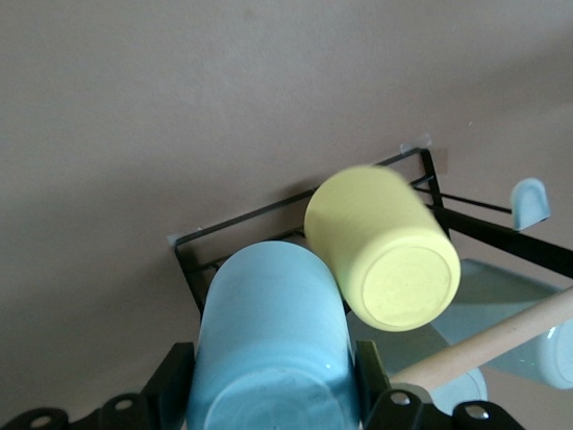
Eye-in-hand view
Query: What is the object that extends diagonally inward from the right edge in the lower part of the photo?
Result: It is a pale wooden rod.
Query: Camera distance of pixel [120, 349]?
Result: ~33.1 cm.
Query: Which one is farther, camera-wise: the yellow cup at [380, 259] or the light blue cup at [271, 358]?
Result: The yellow cup.
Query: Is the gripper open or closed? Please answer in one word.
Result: Open
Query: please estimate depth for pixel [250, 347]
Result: ~12.8 cm.
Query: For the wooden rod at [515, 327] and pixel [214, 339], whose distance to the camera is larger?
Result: The wooden rod at [515, 327].
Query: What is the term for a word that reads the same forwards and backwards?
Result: Such a word is called a palindrome.
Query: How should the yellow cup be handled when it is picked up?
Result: Grip its sides gently.
